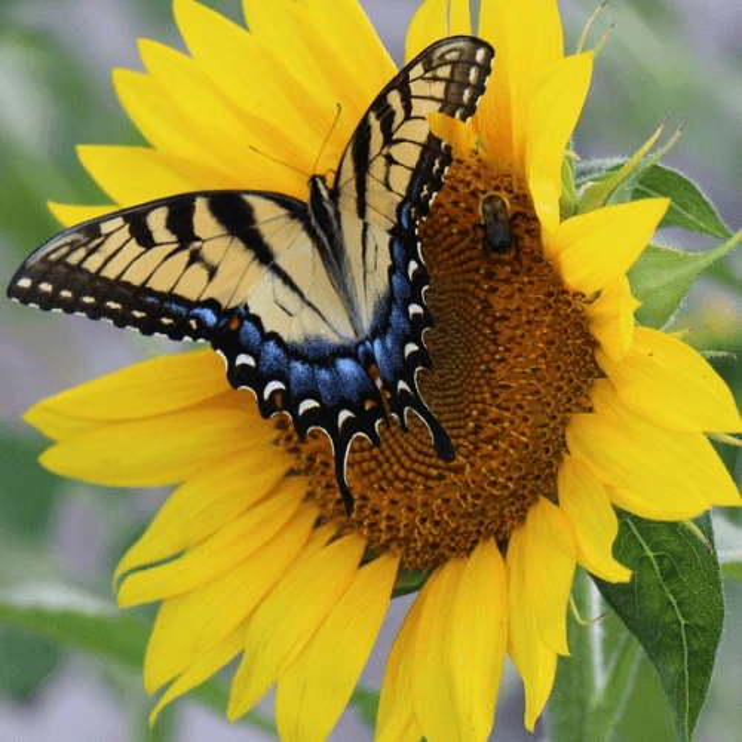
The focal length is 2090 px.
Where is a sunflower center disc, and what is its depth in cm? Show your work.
Position in the image: (472, 386)
Edges: (413, 567), (526, 193)
Size in the image = sqrt((526 - 413)**2 + (567 - 193)**2) = 391 px
Real size ~ 7.1 cm
Distance from the camera = focal length * real size / size in the image = 2090 * 7.1 / 391 = 38.0 cm
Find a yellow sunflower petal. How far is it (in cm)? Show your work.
Position in the image: (155, 447)
Edges: (45, 465), (270, 429)
Size in the image = sqrt((270 - 45)**2 + (465 - 429)**2) = 228 px
Real size ~ 4.4 cm
Distance from the camera = focal length * real size / size in the image = 2090 * 4.4 / 228 = 40.3 cm
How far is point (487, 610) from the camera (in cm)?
35.6
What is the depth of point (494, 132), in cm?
37.6
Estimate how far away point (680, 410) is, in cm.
33.3
